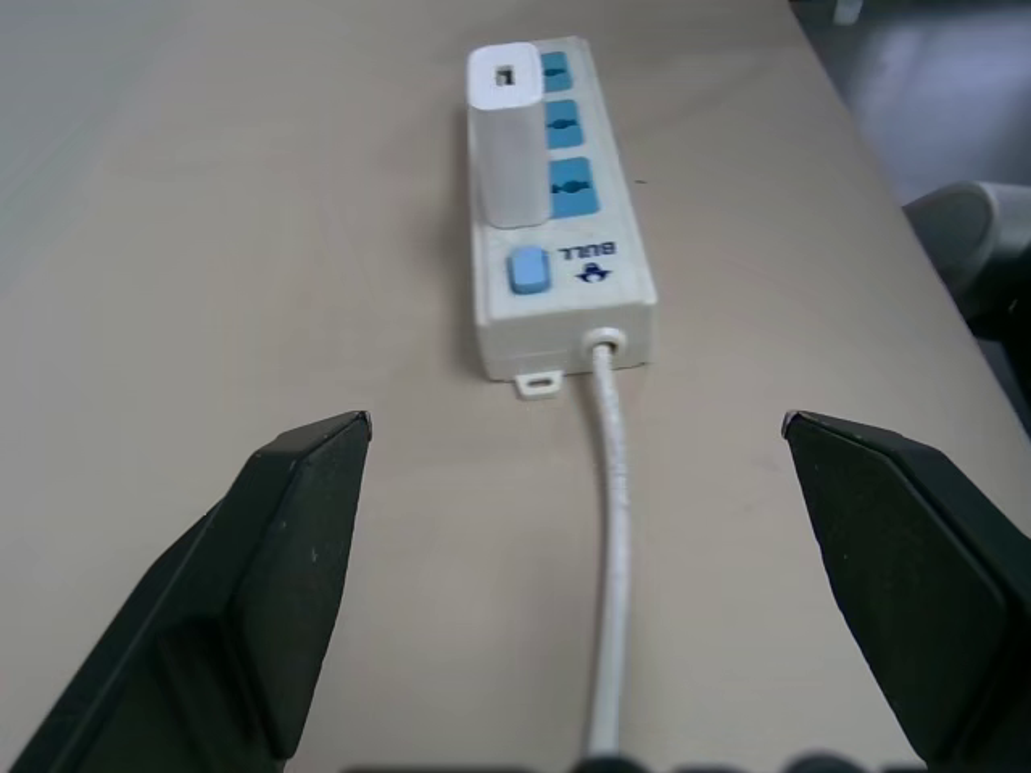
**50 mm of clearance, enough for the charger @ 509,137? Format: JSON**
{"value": true}

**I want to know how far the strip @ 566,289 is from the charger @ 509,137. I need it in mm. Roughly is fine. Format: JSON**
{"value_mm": 49}

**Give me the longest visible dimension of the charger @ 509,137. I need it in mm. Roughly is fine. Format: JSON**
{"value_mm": 58}

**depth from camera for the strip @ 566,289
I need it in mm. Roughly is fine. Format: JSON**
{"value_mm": 203}

